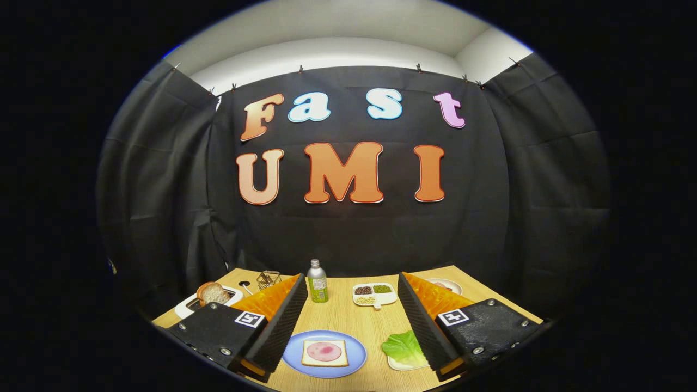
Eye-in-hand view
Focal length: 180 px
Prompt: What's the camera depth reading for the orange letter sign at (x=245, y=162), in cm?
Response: 83.6

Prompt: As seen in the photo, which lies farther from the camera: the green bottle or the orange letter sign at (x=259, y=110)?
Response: orange letter sign

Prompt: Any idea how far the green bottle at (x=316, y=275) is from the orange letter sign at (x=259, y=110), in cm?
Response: 102.4

